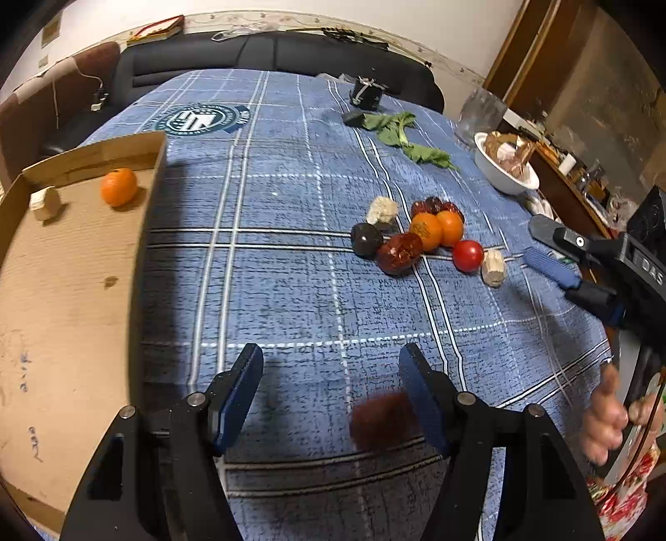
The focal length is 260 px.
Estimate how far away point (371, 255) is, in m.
0.195
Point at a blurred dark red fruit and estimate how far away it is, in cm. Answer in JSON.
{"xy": [383, 420], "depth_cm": 12.8}
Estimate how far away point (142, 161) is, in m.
0.178
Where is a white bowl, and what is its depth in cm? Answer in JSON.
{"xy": [504, 167], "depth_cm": 34.4}
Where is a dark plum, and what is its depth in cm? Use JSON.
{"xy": [365, 239], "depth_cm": 18.2}
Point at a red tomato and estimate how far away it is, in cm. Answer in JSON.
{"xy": [467, 255], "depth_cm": 20.1}
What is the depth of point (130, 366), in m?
0.082
